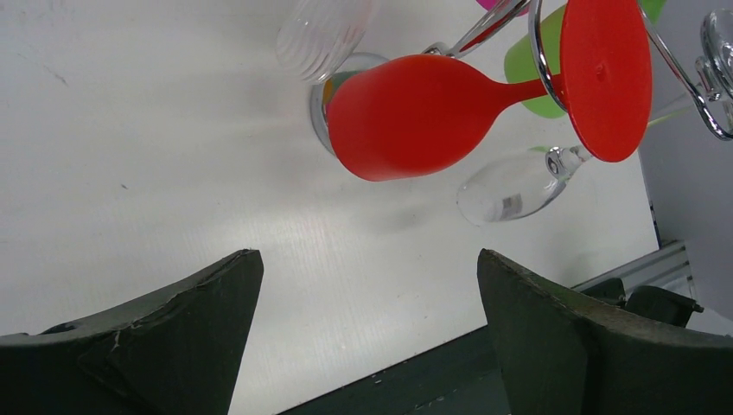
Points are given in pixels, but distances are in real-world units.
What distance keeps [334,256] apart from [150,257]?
193mm

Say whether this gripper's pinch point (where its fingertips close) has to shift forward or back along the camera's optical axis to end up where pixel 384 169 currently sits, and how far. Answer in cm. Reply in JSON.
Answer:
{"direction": "forward", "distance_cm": 10.2}

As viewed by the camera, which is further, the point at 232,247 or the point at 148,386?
the point at 232,247

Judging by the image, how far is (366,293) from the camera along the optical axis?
0.462 metres

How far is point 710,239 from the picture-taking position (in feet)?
2.248

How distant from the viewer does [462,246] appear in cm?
52.3

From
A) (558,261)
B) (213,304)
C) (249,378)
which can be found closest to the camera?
(213,304)

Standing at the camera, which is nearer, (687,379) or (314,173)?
(687,379)

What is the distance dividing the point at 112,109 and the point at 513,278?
422 mm

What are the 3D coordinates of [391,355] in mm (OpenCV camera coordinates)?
(24, 180, 466)

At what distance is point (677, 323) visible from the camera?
0.454m

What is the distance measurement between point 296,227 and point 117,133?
0.670 feet

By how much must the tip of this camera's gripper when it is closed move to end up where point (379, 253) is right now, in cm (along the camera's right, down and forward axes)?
(1.0, 3.5, 32.4)

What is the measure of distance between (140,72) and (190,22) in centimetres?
8.0

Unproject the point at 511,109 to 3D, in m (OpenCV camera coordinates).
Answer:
(0.217, -0.159, 0.582)

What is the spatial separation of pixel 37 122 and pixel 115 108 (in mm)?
65

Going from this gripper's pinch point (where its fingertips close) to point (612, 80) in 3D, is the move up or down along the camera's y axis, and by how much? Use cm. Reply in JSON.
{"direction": "up", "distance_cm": 7.3}

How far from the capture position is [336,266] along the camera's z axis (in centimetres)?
45.0

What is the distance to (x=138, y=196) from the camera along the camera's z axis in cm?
37.7

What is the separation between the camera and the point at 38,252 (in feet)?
1.120

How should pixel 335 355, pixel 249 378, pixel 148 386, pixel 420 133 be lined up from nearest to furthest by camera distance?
1. pixel 148 386
2. pixel 420 133
3. pixel 249 378
4. pixel 335 355

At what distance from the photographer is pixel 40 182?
0.347 metres

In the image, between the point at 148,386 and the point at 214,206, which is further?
the point at 214,206

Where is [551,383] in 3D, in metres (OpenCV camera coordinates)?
(0.042, 0.040, 0.087)

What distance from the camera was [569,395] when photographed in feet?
0.261

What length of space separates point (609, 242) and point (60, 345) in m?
0.745

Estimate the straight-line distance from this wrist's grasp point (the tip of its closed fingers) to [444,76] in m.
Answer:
0.119
